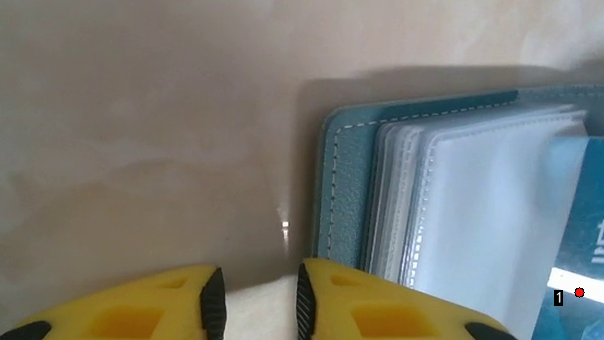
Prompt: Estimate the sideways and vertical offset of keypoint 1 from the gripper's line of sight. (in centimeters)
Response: 9.3 cm right, then 2.7 cm down.

